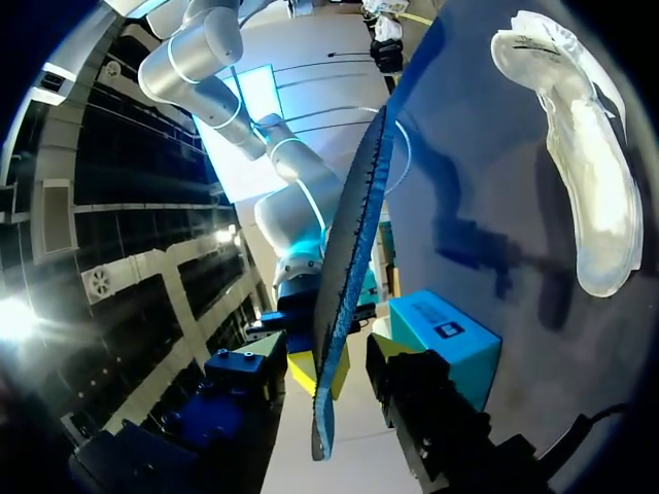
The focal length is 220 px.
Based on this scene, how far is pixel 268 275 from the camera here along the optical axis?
2.46 m

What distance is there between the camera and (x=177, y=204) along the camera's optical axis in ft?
12.70

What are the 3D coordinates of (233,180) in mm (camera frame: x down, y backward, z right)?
(-594, -1625, -783)

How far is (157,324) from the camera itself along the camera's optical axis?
112.98 inches

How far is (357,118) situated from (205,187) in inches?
180.72

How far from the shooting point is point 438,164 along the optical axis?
1.435 feet

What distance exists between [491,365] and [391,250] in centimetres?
173.2

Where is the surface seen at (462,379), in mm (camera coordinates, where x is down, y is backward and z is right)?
(234, -292, 249)

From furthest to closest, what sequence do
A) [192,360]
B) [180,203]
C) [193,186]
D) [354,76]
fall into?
[193,186], [180,203], [192,360], [354,76]

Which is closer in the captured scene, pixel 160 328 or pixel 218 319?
pixel 160 328

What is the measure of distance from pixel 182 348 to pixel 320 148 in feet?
14.01

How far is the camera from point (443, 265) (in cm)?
52.3

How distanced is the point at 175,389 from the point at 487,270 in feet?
15.36

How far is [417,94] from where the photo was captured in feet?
1.32

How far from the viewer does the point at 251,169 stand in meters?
1.59

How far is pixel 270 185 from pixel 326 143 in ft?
2.27

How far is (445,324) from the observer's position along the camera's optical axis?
418 mm

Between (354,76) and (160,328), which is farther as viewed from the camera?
(160,328)

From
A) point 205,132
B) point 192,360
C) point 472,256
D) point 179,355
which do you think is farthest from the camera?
point 192,360

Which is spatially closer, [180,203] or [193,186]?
[180,203]

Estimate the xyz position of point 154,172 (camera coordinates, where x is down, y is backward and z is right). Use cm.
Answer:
(-164.1, -321.4, -354.9)

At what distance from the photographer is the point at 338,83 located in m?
1.70

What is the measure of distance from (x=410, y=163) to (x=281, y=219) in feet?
1.51
